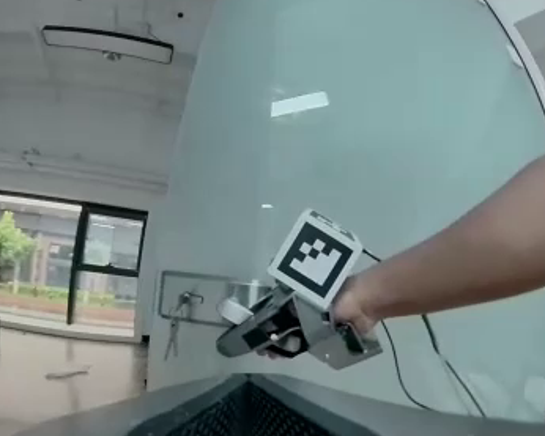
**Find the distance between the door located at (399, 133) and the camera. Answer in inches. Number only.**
36.5

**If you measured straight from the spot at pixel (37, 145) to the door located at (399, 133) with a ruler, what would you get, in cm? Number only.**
388.1

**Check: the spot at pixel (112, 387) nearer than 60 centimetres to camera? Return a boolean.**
false

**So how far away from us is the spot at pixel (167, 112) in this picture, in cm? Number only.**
315.1

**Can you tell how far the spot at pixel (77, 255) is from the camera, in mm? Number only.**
2621

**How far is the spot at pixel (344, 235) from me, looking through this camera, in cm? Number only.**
20.9

